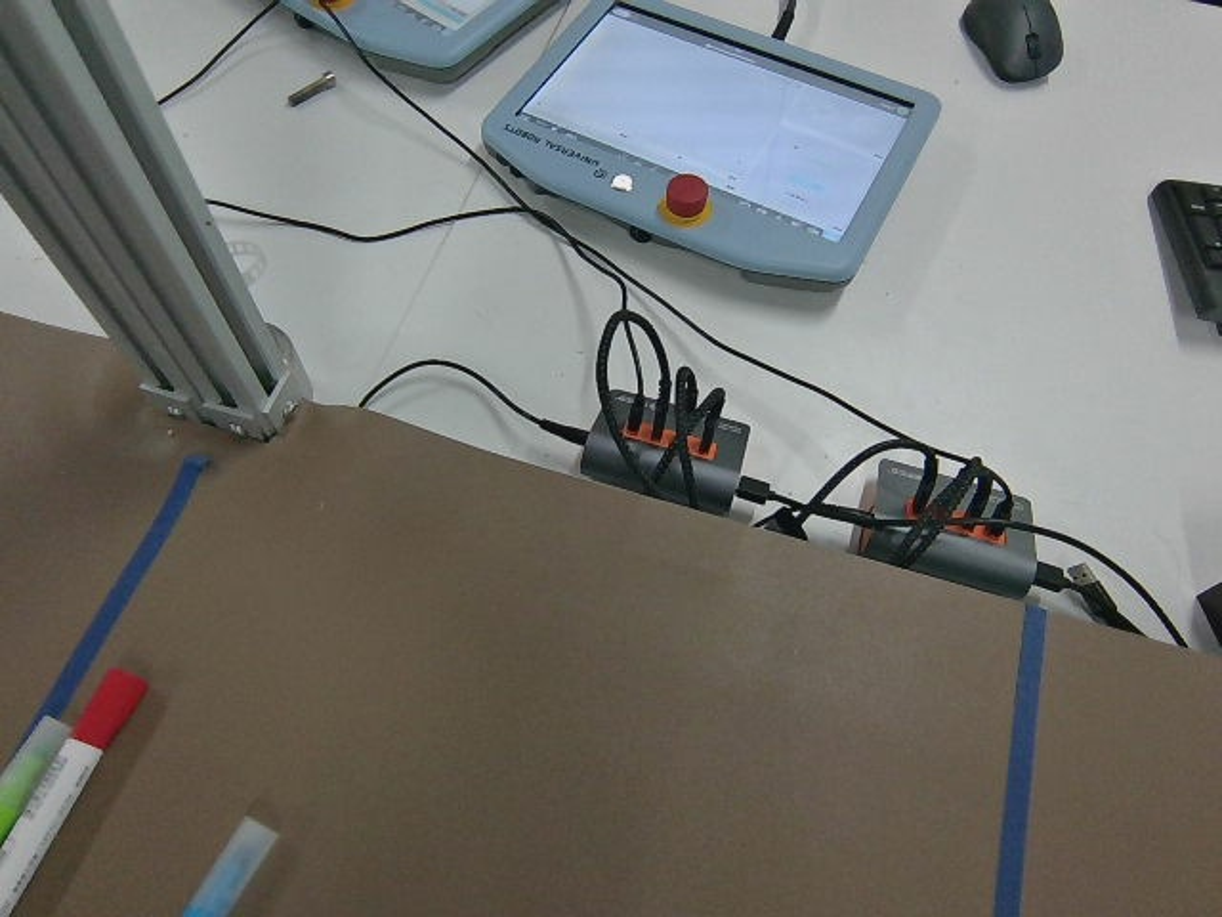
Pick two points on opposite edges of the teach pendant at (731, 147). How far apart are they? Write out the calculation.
Actual size ≈ 29.8 cm
Edges: (524, 75), (892, 203)
Apparent size = √((892 - 524)² + (203 - 75)²) = 390 px
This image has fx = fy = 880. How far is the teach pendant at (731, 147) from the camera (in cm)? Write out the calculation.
Distance from the camera = focal length · actual size / apparent size = 880 · 29.8 / 390 = 67.2 cm
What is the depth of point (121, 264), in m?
0.33
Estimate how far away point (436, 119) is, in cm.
70.5
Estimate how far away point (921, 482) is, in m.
0.51
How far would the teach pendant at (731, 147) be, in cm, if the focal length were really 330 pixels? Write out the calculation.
Distance from the camera = focal length · actual size / apparent size = 330 · 29.8 / 390 = 25.2 cm
